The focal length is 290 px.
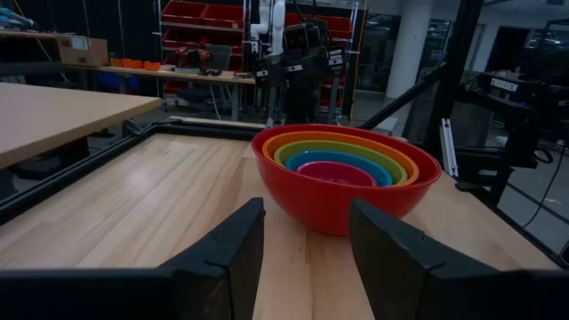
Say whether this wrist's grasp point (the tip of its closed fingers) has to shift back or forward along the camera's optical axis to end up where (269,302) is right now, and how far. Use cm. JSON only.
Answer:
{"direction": "forward", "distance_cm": 17.2}

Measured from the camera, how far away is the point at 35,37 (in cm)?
336.3

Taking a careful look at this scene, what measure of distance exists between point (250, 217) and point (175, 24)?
448.9 cm

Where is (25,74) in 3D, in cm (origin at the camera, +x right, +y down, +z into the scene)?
(-280.3, -95.5, 305.5)

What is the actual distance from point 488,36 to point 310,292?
18.822 feet

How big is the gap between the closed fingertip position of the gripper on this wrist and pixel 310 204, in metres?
0.219

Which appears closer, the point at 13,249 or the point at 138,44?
the point at 13,249

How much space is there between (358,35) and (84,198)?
15.262 feet

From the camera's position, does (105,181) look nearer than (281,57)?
Yes

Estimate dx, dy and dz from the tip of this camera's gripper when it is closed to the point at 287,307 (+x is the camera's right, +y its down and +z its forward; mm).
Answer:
(-9, 121, 170)

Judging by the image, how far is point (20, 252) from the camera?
1.023 ft

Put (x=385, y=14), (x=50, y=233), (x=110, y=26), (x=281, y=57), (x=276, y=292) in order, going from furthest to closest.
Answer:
(x=385, y=14) > (x=110, y=26) > (x=281, y=57) > (x=50, y=233) > (x=276, y=292)

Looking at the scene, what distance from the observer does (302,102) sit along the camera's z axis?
27.71 inches

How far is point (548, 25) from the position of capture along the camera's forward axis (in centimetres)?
422.5

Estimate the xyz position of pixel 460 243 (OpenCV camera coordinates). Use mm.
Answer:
(248, 114, 409)

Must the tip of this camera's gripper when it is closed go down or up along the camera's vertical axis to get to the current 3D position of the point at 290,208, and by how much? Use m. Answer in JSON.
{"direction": "down", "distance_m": 0.036}

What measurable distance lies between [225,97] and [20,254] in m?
3.514

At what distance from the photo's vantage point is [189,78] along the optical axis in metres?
3.065

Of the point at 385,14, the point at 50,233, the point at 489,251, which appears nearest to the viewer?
the point at 50,233

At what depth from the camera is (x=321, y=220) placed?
0.339 meters

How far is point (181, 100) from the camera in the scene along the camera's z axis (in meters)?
3.797

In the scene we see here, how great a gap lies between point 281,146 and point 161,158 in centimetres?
27.6

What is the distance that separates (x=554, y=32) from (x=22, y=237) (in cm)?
609.1

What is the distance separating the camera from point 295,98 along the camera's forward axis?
698mm

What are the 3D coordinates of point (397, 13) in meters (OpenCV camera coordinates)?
(1.723, -2.322, 4.433)

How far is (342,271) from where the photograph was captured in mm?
332

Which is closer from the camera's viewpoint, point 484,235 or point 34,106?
point 484,235
